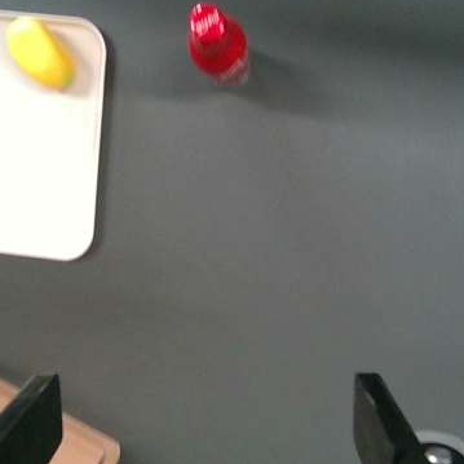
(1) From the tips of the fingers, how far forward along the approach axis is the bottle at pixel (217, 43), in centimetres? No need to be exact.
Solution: 25 cm
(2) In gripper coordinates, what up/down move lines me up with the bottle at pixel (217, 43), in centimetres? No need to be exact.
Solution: up by 15 cm
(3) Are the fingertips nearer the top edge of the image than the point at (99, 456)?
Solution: yes
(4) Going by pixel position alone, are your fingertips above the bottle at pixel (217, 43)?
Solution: no
